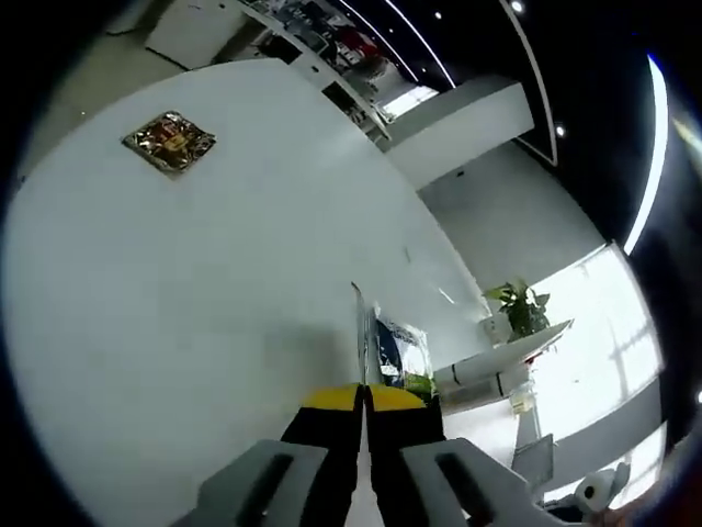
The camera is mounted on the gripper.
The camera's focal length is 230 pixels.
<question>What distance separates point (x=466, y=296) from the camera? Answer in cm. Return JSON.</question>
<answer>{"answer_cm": 82.7}</answer>
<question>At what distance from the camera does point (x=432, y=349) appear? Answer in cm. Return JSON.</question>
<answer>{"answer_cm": 30.8}</answer>
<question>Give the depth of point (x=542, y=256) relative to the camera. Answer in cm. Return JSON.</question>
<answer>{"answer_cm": 198.9}</answer>
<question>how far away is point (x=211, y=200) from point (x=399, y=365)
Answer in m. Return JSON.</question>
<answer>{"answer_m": 0.209}</answer>
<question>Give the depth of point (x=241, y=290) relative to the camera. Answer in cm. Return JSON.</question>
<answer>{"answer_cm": 12.2}</answer>
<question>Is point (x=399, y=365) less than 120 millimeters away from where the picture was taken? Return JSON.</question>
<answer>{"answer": false}</answer>
